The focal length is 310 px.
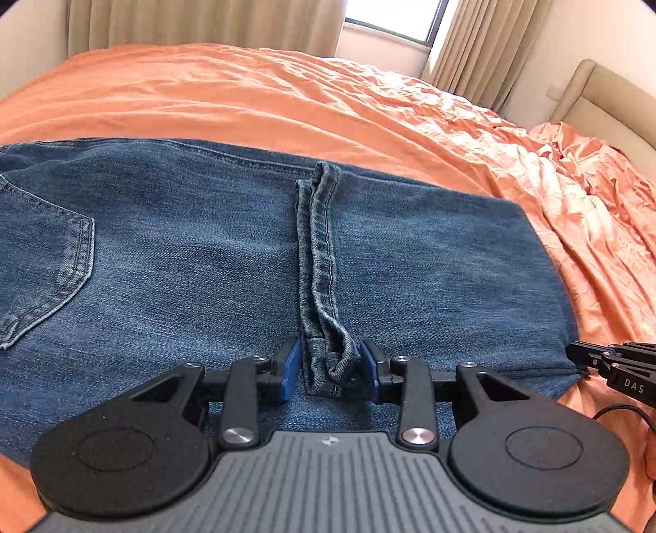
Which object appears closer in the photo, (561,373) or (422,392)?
(422,392)

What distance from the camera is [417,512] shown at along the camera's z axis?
0.04m

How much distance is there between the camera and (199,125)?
0.28 m

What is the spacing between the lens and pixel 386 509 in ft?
0.13

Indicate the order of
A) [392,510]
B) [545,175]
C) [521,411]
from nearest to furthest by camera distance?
[392,510] → [521,411] → [545,175]

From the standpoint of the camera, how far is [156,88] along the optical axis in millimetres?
336

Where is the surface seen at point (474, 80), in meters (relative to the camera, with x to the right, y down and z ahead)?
(0.845, -1.133, 1.345)

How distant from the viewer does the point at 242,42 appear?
40.36 inches

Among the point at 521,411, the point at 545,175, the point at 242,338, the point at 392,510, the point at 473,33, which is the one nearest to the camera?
the point at 392,510

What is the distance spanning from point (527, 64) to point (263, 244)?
6.870 feet

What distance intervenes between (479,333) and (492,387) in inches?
3.91

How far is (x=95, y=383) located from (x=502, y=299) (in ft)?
0.87

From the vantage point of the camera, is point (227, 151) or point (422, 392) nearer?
point (422, 392)

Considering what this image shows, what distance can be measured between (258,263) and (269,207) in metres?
0.05

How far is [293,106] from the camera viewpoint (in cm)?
36.3

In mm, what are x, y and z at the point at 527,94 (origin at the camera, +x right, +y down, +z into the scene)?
(1206, -1099, 1299)

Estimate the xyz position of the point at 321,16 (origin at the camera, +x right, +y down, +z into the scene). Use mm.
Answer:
(-36, -1175, 1002)

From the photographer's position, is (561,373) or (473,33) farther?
(473,33)

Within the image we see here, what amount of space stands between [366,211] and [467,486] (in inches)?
8.18

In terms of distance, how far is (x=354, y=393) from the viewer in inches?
5.33

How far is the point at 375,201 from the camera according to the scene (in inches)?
9.35

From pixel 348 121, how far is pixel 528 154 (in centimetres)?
52.4

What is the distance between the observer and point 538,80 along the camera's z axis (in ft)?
3.90
